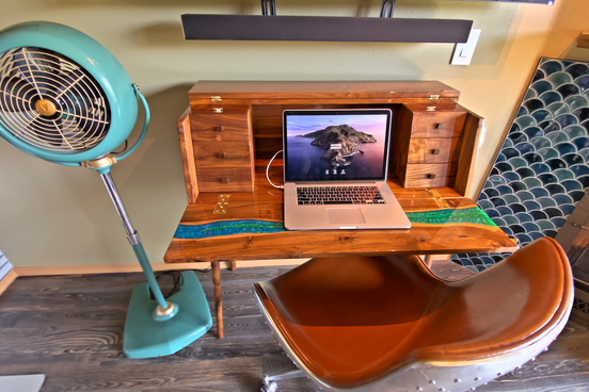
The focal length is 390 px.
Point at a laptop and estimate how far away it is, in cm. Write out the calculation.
Pixel: (338, 170)
Edge pixels: (318, 109), (356, 227)
Size in pixels = sqrt((356 - 318)**2 + (227 - 109)**2) = 124 px
Physical size ~ 37.0 cm
Depth = focal length * physical size / size in pixels = 390 * 37.0 / 124 = 116.4 cm
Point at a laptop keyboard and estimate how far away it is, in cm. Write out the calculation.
Pixel: (338, 195)
Edge pixels: (296, 194), (382, 196)
Size in pixels = sqrt((382 - 296)**2 + (196 - 194)**2) = 86 px
Physical size ~ 25.6 cm
Depth = focal length * physical size / size in pixels = 390 * 25.6 / 86 = 116.1 cm
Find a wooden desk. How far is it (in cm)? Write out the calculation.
Pixel: (273, 241)
Edge pixels: (171, 241), (513, 241)
Size in pixels = 513 - 171 = 342 px
Physical size ~ 90.7 cm
Depth = focal length * physical size / size in pixels = 390 * 90.7 / 342 = 103.4 cm
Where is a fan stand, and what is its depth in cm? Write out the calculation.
Pixel: (166, 313)
Edge pixels: (105, 160), (177, 349)
Size in pixels = sqrt((177 - 105)**2 + (349 - 160)**2) = 202 px
Physical size ~ 74.0 cm
Depth = focal length * physical size / size in pixels = 390 * 74.0 / 202 = 142.9 cm
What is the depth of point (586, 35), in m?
1.183
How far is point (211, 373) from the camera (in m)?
1.309
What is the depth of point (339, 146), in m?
1.170
